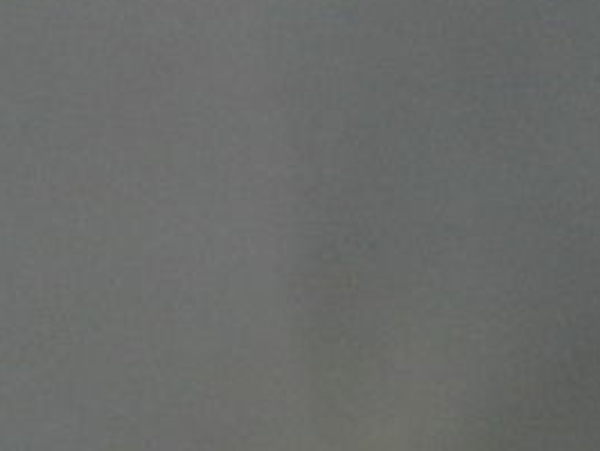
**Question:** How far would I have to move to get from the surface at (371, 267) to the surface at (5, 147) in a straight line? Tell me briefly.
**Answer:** Straight line: 8.8 cm.

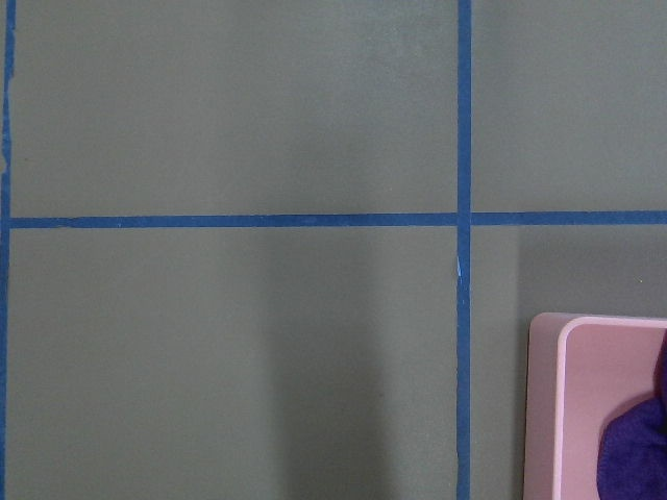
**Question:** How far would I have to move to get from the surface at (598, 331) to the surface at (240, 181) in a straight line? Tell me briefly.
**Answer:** Straight line: 30.4 cm.

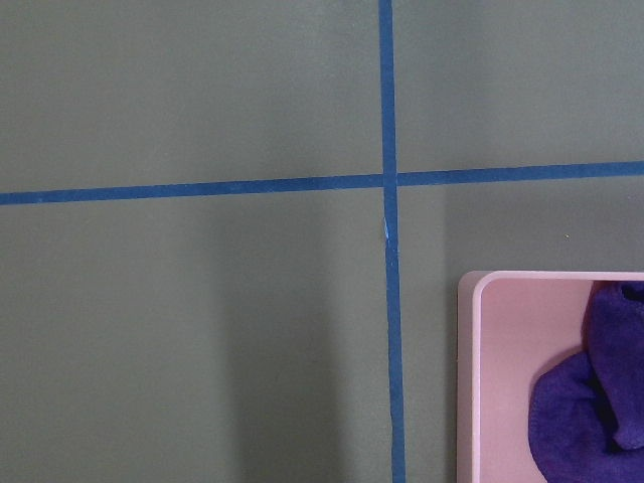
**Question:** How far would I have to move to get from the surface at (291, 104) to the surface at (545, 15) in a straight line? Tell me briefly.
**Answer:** Straight line: 19.9 cm.

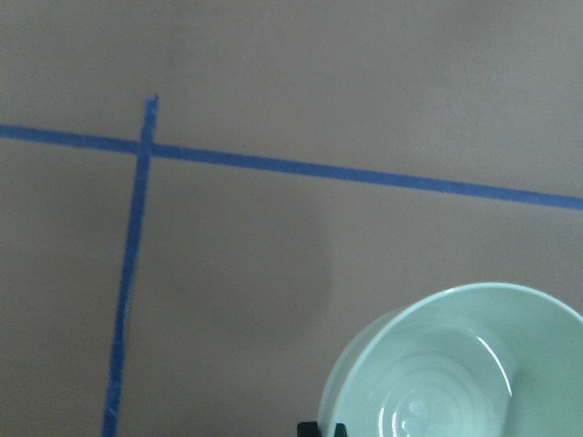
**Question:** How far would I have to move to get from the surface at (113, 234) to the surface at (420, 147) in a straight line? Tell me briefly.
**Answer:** Straight line: 22.4 cm.

